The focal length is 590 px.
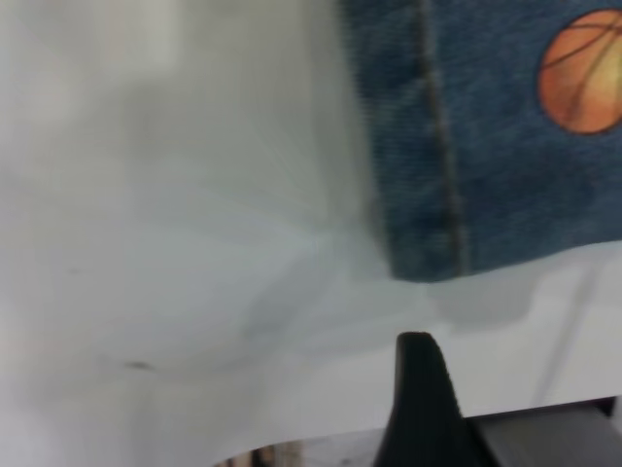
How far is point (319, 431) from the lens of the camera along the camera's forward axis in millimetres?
160

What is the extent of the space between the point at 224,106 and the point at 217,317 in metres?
0.050

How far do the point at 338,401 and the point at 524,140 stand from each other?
3.14 inches

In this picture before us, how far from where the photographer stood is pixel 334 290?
0.144 metres

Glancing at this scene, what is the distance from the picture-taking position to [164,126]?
0.407 ft

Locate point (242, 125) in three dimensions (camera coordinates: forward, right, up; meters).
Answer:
(0.126, -0.016, 0.024)

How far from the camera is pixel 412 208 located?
133 millimetres

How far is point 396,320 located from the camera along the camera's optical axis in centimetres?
15.0

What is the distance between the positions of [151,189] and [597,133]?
3.85 inches

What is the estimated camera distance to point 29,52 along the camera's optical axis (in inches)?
4.52

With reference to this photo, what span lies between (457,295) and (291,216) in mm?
48

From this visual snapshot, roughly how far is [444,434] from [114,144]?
0.086m

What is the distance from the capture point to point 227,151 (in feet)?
0.419

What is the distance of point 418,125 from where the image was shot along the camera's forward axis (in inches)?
4.94

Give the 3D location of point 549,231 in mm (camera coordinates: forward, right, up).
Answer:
(139, 54, 2)

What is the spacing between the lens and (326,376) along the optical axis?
15.3 cm

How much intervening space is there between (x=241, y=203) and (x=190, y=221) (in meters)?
0.012

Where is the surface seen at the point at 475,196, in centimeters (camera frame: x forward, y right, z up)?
(13.3, 3.5, 1.0)
